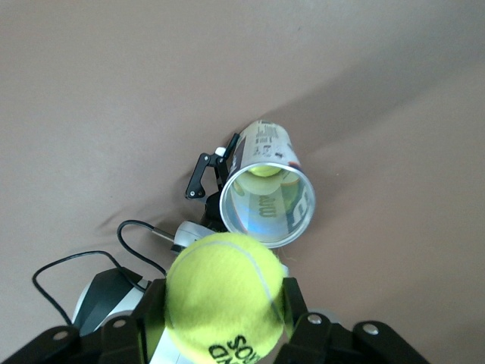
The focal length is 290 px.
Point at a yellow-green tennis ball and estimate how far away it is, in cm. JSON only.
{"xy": [226, 296], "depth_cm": 12.7}
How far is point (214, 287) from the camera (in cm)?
12.9
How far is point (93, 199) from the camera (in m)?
0.476
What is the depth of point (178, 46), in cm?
38.6
